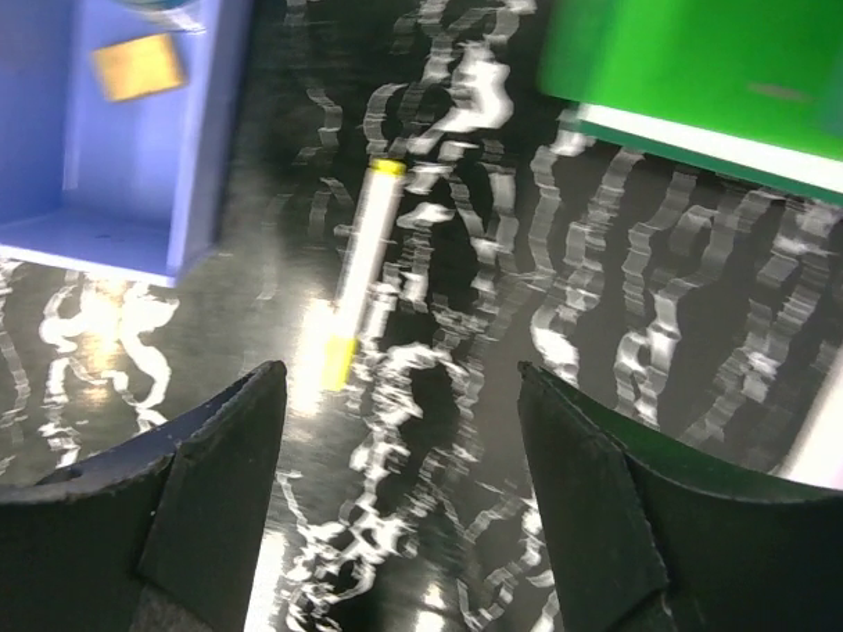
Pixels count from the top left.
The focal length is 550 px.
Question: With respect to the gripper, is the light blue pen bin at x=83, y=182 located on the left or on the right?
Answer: left

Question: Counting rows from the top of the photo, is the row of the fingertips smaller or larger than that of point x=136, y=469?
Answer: smaller

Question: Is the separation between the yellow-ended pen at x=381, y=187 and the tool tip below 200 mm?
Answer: yes

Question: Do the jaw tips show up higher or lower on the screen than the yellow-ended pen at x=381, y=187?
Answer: lower

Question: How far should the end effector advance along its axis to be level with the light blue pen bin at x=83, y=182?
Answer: about 5.1 in

